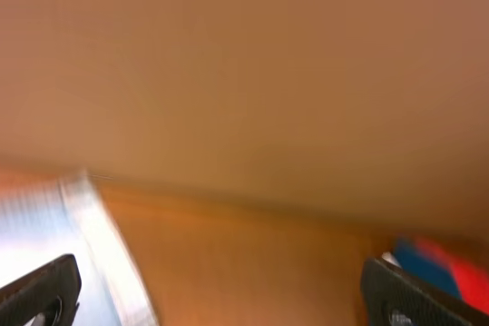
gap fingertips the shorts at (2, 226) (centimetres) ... 32.1
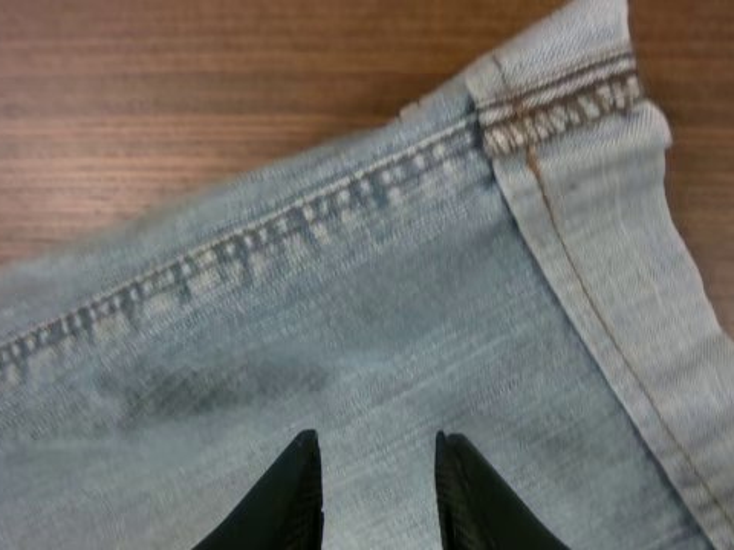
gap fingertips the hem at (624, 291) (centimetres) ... 8.8
